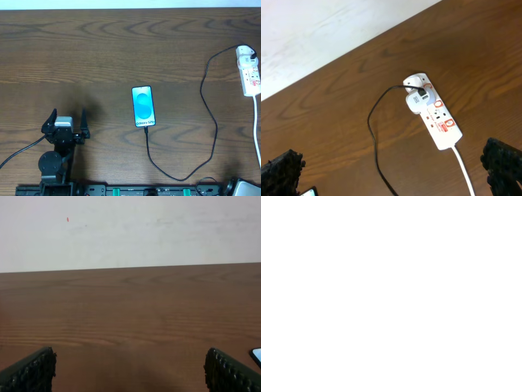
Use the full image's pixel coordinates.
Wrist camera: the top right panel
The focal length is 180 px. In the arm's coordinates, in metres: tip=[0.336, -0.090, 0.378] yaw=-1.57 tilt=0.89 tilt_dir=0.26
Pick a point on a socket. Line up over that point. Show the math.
Socket: pixel (439, 125)
Going straight down, the gripper lands at: (434, 171)
Gap right in the picture ≈ 0.025 m
Gap up in the picture ≈ 0.103 m
Picture right, in the arm's axes = (cos(yaw), sin(yaw)) = (cos(-1.57), sin(-1.57)) = (0.001, -1.000)
Picture up, in the arm's axes = (-sin(yaw), cos(yaw)) = (1.000, 0.001)
Move = gap right × picture right + gap up × picture up = 0.025 × (0.001, -1.000) + 0.103 × (1.000, 0.001) = (0.103, -0.025) m
New position = tip + move = (0.336, -0.090) + (0.103, -0.025) = (0.439, -0.115) m
Distance to move = √(0.103² + (-0.025)²) = 0.106 m
Lined up before the move (within 0.02 m)? 0.106 ≥ 0.02, so no
